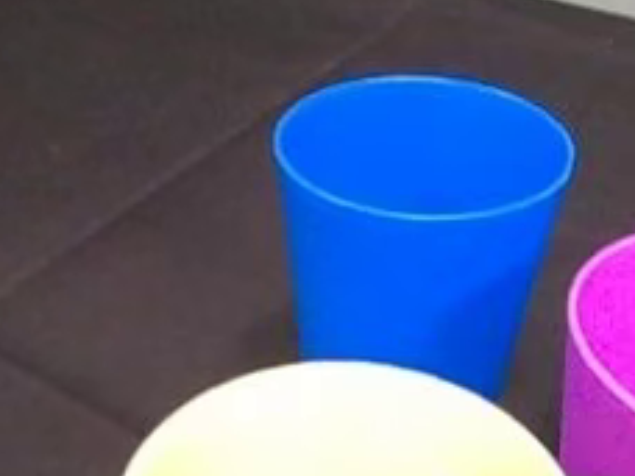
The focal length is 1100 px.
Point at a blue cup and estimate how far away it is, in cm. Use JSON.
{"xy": [421, 185], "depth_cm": 27.4}
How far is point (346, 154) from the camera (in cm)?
26.7
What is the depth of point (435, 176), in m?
0.271
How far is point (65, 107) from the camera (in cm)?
42.7
